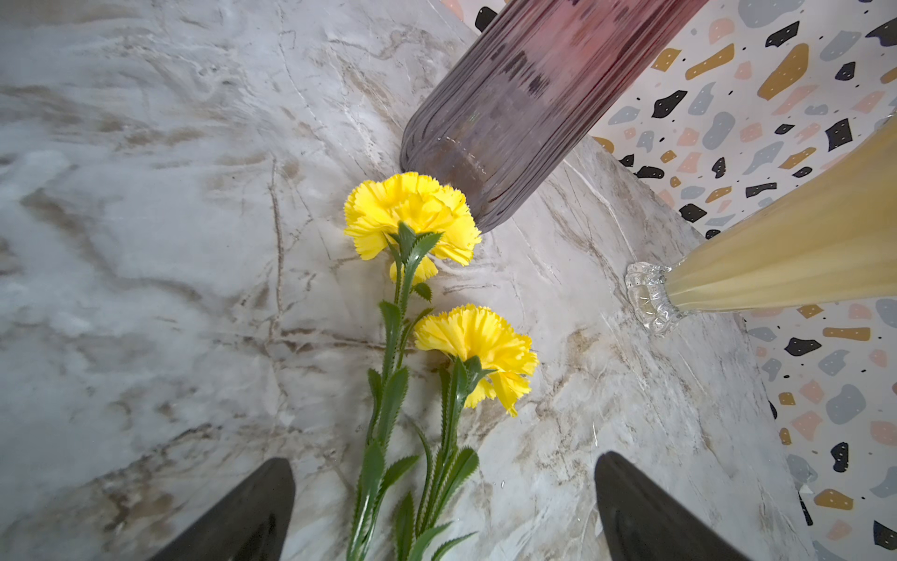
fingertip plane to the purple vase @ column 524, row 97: 14 cm
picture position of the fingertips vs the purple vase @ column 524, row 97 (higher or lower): lower
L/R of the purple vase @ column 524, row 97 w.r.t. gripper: right
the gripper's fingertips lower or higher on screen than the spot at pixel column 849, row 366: lower
